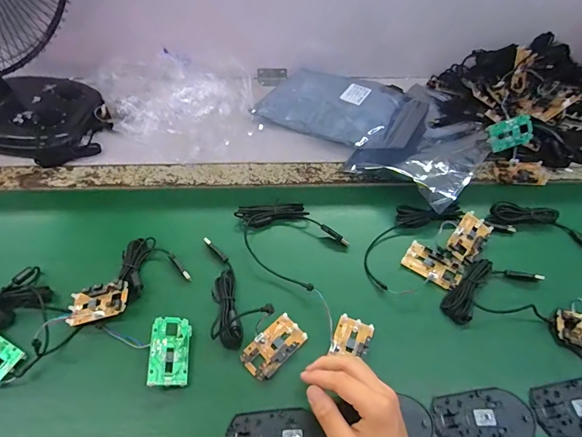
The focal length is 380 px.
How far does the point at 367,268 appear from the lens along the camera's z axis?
54.2 centimetres

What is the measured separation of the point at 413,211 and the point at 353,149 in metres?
0.167

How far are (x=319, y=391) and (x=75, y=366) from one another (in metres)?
0.305

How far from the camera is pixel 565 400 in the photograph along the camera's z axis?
0.445 m

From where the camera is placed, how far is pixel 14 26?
1.935ft

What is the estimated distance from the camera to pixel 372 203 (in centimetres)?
61.1

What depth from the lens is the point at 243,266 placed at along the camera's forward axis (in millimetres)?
539

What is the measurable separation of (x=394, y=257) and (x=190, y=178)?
0.350m

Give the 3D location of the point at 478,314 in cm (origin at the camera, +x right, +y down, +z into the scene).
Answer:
(24.2, 12.4, 49.5)

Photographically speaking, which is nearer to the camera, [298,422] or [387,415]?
[387,415]

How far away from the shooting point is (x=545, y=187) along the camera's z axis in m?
0.648

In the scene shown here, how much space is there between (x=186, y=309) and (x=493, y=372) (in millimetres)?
388

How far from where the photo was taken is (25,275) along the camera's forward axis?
51.4 cm

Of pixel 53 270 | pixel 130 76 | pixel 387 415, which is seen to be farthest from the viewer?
pixel 130 76

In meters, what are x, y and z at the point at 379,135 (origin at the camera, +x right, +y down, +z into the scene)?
(0.148, -0.138, 0.639)

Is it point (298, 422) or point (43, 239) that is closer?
point (298, 422)

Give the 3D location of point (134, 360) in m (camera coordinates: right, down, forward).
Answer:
(-0.189, 0.172, 0.463)

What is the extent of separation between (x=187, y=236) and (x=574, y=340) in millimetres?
528

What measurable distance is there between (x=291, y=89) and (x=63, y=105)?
40.5 cm

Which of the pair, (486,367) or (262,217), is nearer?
(486,367)

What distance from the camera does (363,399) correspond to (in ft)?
1.162

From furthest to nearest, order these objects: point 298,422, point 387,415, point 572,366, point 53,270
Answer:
point 53,270 → point 572,366 → point 298,422 → point 387,415

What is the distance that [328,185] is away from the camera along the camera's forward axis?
630 mm
